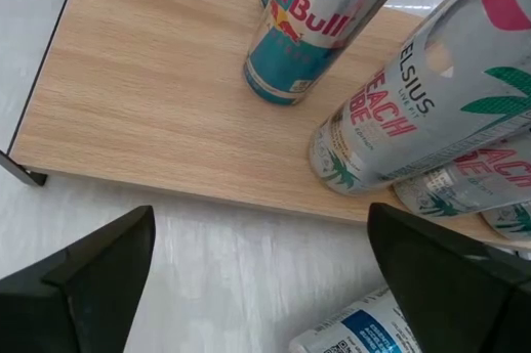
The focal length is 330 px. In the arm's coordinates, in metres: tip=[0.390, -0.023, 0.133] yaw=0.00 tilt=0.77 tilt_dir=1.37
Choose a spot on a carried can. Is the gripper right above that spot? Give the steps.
Carried can: pixel (504, 174)
Going straight down, the gripper lands at: (207, 267)
Gap right in the image ≈ 0.129 m
Gap up in the image ≈ 0.033 m
Image right, in the arm's axes = (cos(yaw), sin(yaw)) = (cos(0.00), sin(0.00)) = (1.000, 0.000)
Image up, in the arm's axes = (-sin(yaw), cos(yaw)) = (0.000, 1.000)
Move = gap right · image right + gap up · image up = 0.129 · (1.000, 0.000) + 0.033 · (0.000, 1.000) = (0.129, 0.033) m
Target = tip + move = (0.390, -0.023) + (0.129, 0.033) = (0.519, 0.010) m
Distance to move = √(0.129² + 0.033²) = 0.133 m
Lined up (within 0.02 m)? 0.133 ≥ 0.02, so no
